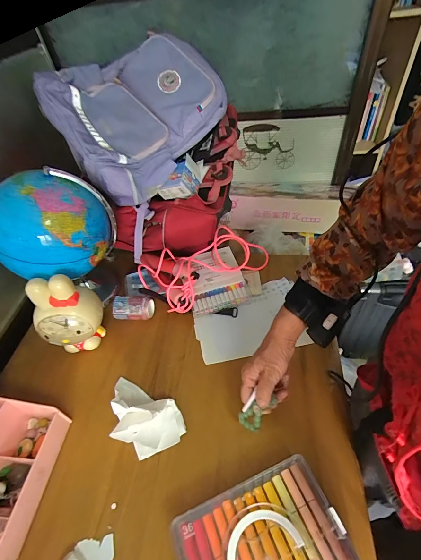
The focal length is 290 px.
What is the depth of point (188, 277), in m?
0.646
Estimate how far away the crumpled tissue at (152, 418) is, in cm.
49.9
